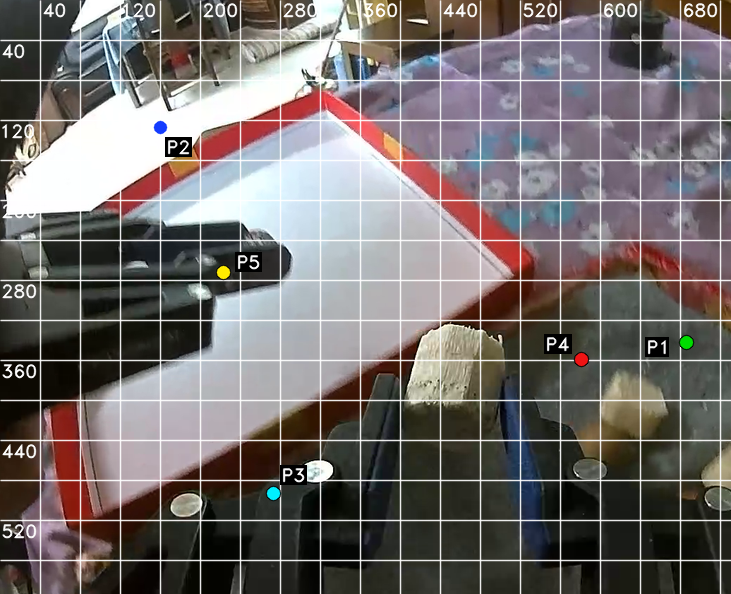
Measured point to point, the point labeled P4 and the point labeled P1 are 5.4 cm apart.
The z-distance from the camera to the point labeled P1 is 15.9 cm.
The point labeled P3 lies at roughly 7.4 cm from the camera.
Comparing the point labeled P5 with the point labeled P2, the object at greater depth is the point labeled P2.
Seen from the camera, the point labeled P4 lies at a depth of 17.3 cm.
